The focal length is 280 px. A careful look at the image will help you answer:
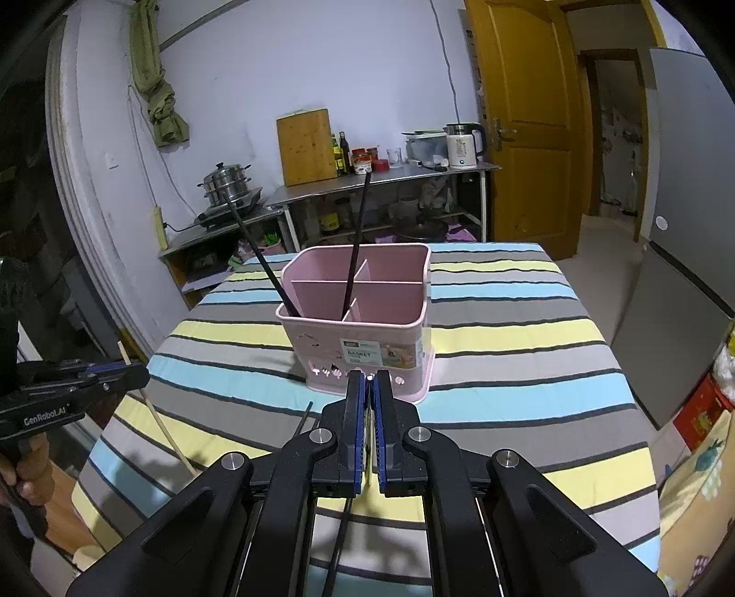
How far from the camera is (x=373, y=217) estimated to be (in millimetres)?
1637

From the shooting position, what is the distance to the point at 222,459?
0.064 metres

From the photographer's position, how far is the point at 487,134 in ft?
3.960

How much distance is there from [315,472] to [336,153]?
1687 millimetres

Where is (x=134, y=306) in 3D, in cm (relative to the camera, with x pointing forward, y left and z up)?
(102.3, 110.6, 0.6)

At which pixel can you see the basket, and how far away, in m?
(368, 349), 0.257 m

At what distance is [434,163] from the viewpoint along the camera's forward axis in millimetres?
1363

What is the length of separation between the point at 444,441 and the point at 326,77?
1814 mm

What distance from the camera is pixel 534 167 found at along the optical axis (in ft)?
4.298

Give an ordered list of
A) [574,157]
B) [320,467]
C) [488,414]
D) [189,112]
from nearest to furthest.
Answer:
[320,467]
[488,414]
[189,112]
[574,157]

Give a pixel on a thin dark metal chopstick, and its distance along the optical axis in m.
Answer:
(340, 528), 0.189 m

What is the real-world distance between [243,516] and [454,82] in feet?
6.577

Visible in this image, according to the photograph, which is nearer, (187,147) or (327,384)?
(327,384)

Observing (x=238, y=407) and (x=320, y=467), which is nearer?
(x=320, y=467)

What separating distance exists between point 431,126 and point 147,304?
188.3cm

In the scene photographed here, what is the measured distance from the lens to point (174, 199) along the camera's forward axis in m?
1.341

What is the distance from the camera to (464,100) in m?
1.359

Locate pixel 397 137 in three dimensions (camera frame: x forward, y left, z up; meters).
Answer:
(1.477, -0.193, 1.033)

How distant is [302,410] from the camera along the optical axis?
30.1 centimetres

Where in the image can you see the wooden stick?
[161,425]
